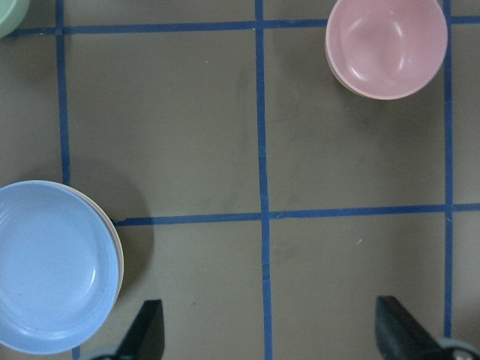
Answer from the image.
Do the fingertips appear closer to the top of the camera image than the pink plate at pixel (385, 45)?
no
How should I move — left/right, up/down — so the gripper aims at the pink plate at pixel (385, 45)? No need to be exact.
right by 168 millimeters, up by 195 millimeters
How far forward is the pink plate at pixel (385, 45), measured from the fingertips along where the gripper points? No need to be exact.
301 millimeters
